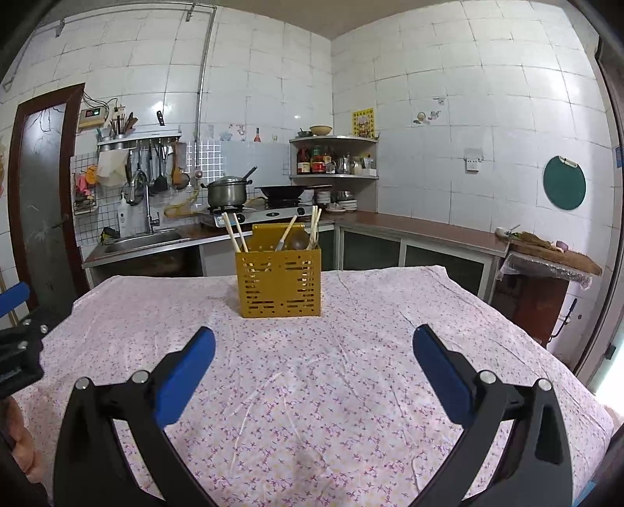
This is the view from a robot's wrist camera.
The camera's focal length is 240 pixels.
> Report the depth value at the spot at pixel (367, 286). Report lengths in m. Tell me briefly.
Depth: 0.56 metres.
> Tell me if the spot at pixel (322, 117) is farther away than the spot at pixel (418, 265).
Yes.
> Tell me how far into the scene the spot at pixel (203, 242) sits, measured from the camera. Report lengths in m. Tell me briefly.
Looks like 1.05 metres.
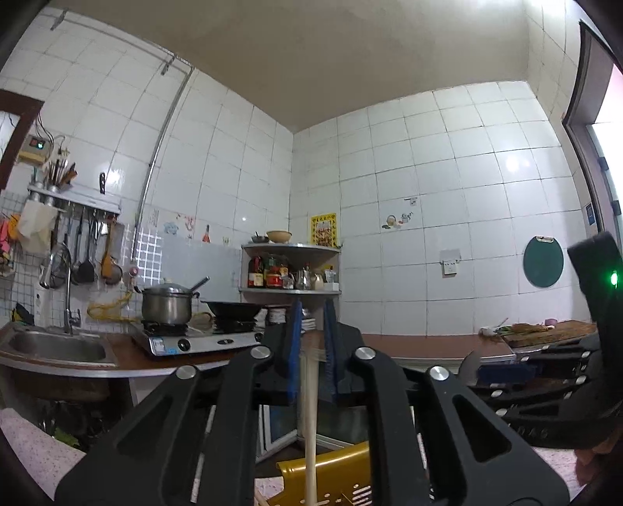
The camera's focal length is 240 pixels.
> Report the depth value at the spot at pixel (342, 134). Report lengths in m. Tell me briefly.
Depth: 2.05 metres.
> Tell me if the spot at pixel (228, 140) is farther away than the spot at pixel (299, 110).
No.
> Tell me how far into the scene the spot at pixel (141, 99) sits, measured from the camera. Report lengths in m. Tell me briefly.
Looks like 1.03 metres.
